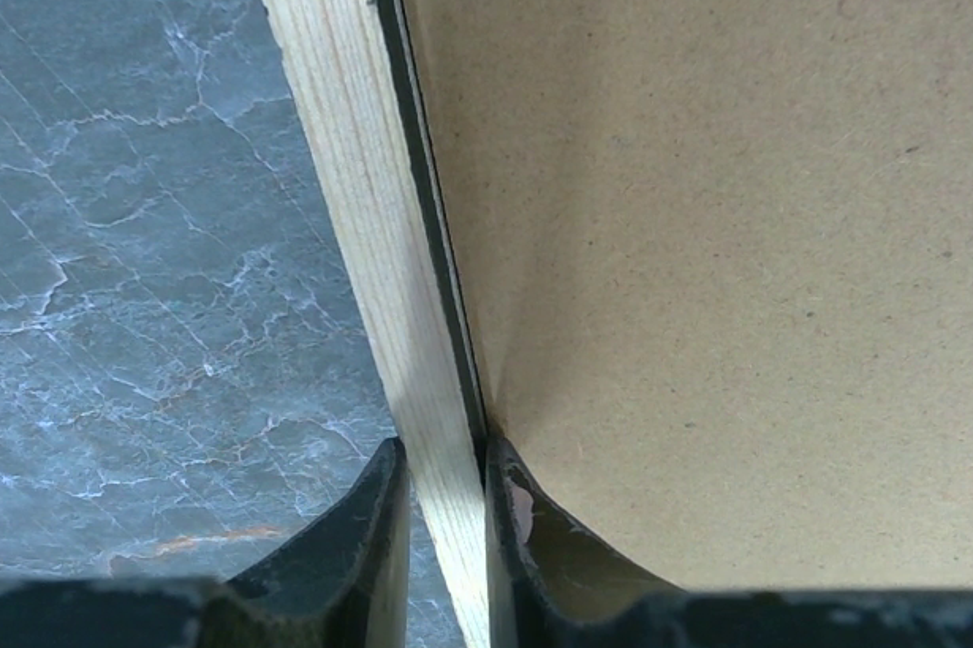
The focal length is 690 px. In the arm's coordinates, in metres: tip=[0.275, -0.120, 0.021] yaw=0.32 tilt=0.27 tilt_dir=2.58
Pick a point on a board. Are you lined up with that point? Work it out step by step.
Board: pixel (806, 302)
Where the gripper would land: (448, 452)
Offset right in the image: about 0.065 m
Offset up in the image: about 0.038 m
Image right, in the arm's axes = (cos(yaw), sin(yaw)) = (cos(0.32), sin(0.32)) = (0.949, 0.315)
Image up, in the arm's axes = (-sin(yaw), cos(yaw)) = (-0.315, 0.949)
Move = offset right * image right + offset up * image up = 0.065 * (0.949, 0.315) + 0.038 * (-0.315, 0.949) = (0.050, 0.057) m
Goal = tip + move = (0.275, -0.120) + (0.050, 0.057) = (0.325, -0.063) m
Length of the move = sqrt(0.050^2 + 0.057^2) = 0.076 m
Lined up (within 0.02 m)? 0.076 >= 0.02, so no
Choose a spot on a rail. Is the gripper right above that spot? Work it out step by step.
Rail: pixel (369, 193)
Where the gripper would land: (448, 452)
Offset right in the image: about -0.012 m
Offset up in the image: about 0.059 m
Image right, in the arm's axes = (cos(yaw), sin(yaw)) = (cos(0.32), sin(0.32)) = (0.949, 0.315)
Image up, in the arm's axes = (-sin(yaw), cos(yaw)) = (-0.315, 0.949)
Move = offset right * image right + offset up * image up = -0.012 * (0.949, 0.315) + 0.059 * (-0.315, 0.949) = (-0.030, 0.052) m
Goal = tip + move = (0.275, -0.120) + (-0.030, 0.052) = (0.245, -0.068) m
Length of the move = sqrt((-0.030)^2 + 0.052^2) = 0.060 m
Lined up (within 0.02 m)? 0.060 >= 0.02, so no
